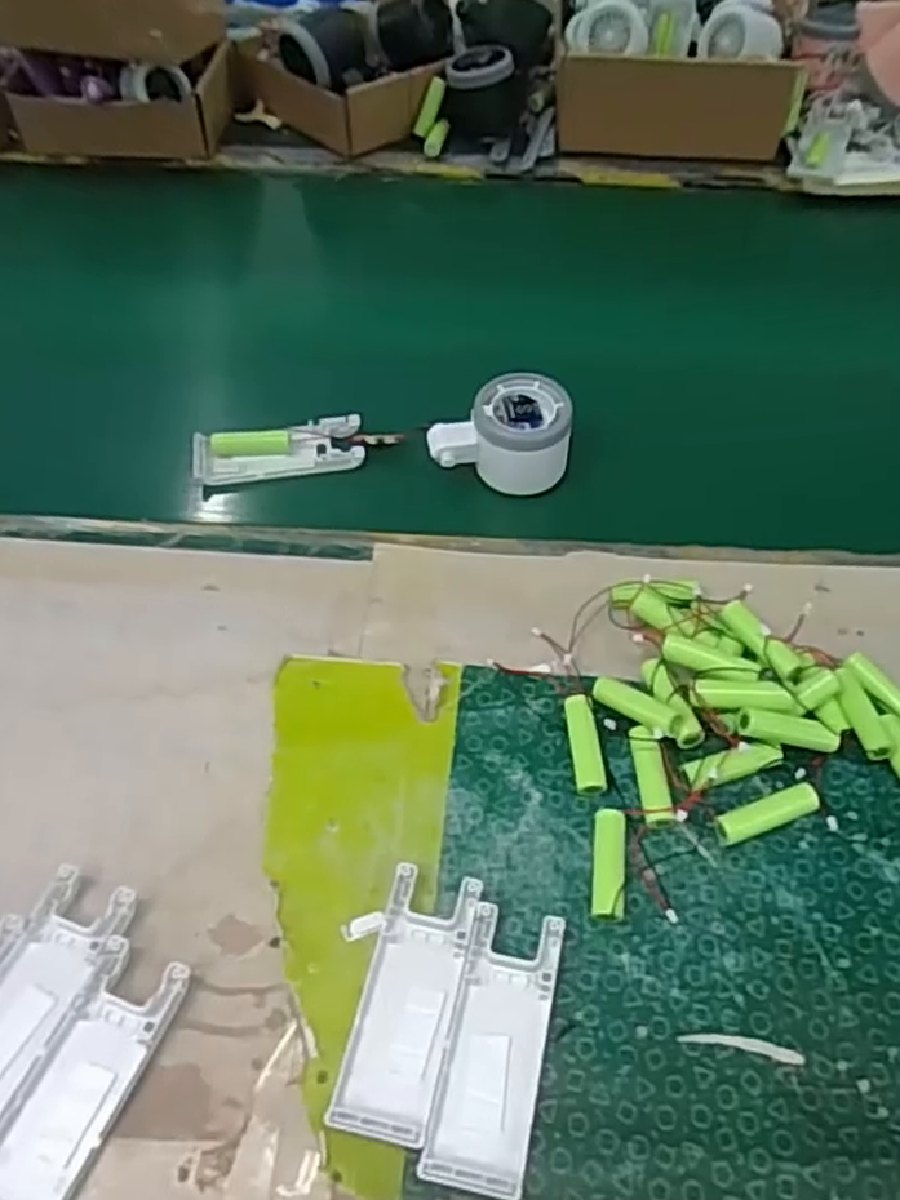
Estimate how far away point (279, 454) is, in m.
0.581
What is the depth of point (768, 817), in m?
0.433
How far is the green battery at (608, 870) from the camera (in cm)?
42.2
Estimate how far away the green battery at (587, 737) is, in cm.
45.4
